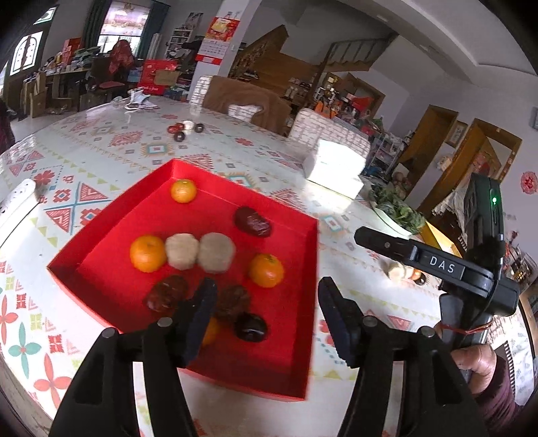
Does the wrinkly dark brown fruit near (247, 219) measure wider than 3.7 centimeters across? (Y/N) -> N.
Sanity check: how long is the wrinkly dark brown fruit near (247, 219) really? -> Roughly 5.0 centimeters.
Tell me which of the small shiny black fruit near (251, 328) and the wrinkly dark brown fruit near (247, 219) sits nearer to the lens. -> The small shiny black fruit.
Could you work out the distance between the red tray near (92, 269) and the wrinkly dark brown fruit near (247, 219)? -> Roughly 18.3 centimeters.
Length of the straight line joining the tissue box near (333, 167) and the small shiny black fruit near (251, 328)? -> Roughly 40.2 centimeters.
